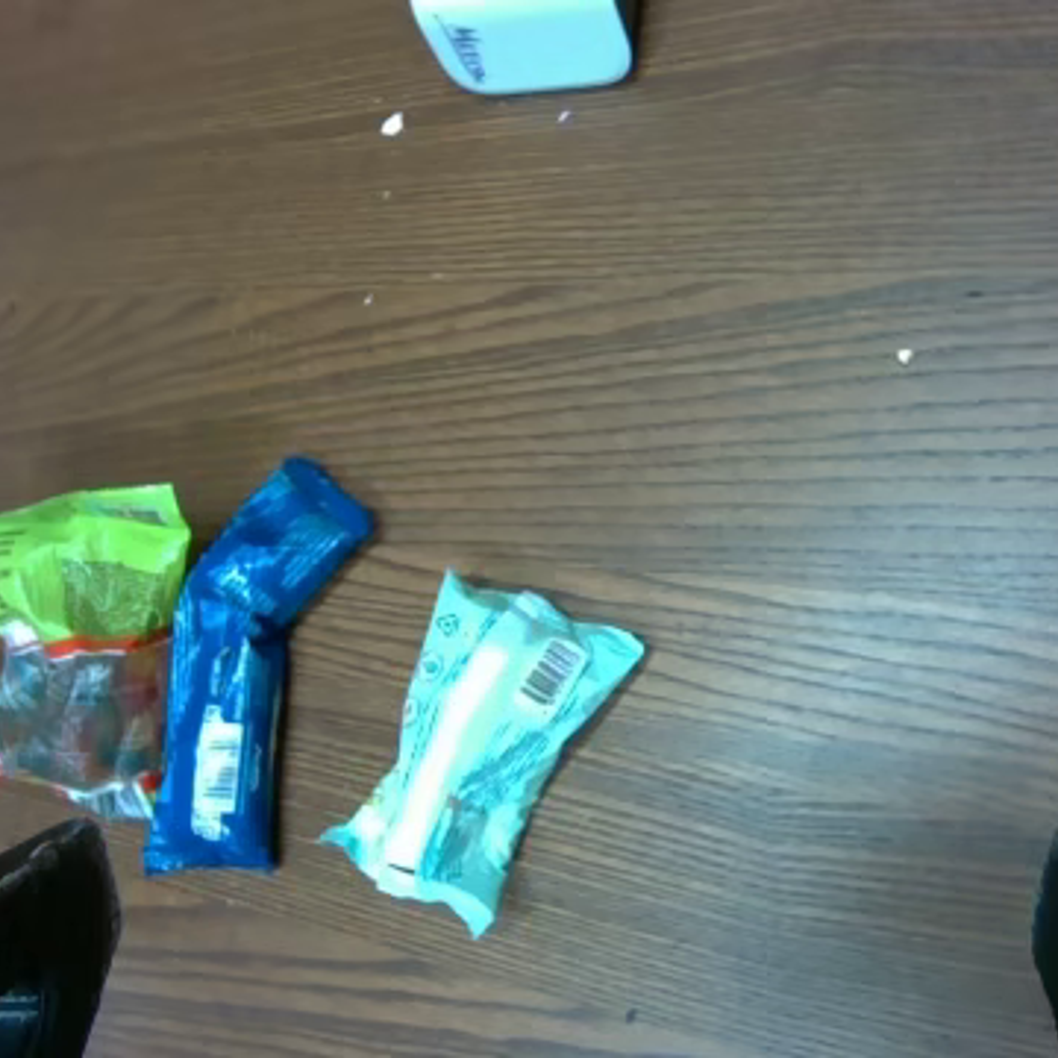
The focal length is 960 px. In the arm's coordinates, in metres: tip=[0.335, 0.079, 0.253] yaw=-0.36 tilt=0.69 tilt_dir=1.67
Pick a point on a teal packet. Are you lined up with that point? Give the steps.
Teal packet: at (524, 671)
Spot straight below the gripper: (827, 749)
Error right in the picture ~ -0.104 m
Error up in the picture ~ 0.026 m
Picture right, in the arm's axes = (cos(yaw), sin(yaw)) = (cos(-0.36), sin(-0.36)) = (0.936, -0.352)
Picture up, in the arm's axes = (-sin(yaw), cos(yaw)) = (0.352, 0.936)
Move = error right * picture right + error up * picture up = -0.104 * (0.936, -0.352) + 0.026 * (0.352, 0.936) = (-0.088, 0.061) m
New position = tip + move = (0.335, 0.079) + (-0.088, 0.061) = (0.247, 0.140) m
Distance to move = sqrt((-0.088)**2 + 0.061**2) = 0.107 m
Lined up (within 0.02 m)? 0.107 >= 0.02, so no
